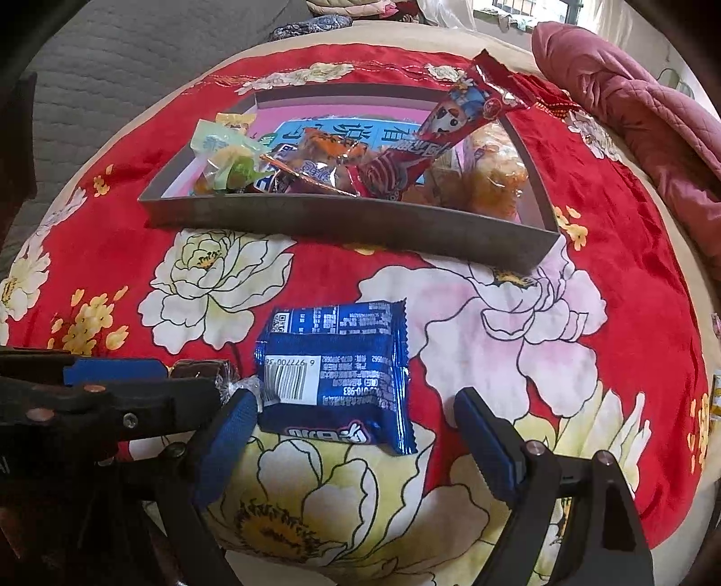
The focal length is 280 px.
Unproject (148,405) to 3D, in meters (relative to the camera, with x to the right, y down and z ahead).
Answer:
(-0.061, 0.026, 0.061)

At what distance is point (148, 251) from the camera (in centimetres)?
16.6

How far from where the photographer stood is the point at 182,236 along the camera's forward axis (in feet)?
0.553

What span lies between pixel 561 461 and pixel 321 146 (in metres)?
0.192

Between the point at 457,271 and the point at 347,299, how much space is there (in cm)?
6.4

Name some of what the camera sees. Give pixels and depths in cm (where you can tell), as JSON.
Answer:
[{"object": "shallow grey box", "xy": [338, 221], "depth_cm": 15.1}, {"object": "red floral cloth", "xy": [631, 293]}, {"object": "blue foil snack packet", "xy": [338, 361], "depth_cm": 10.9}, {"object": "long red packet", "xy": [460, 117], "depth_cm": 10.0}, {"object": "pink quilt", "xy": [631, 104]}]

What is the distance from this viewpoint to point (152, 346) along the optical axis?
5.17 inches

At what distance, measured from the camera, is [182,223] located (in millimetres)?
172

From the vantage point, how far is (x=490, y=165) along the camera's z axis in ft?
0.405

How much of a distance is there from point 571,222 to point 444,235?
135mm

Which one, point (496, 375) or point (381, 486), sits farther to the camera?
point (496, 375)

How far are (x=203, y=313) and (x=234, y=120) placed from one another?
189 millimetres

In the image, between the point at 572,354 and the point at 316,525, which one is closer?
the point at 316,525

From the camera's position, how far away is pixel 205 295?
0.486ft

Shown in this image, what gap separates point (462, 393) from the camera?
0.350 feet

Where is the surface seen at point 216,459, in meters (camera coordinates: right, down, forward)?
(-0.045, 0.046, 0.072)

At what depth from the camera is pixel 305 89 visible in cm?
24.9

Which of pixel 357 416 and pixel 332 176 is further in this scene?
pixel 332 176
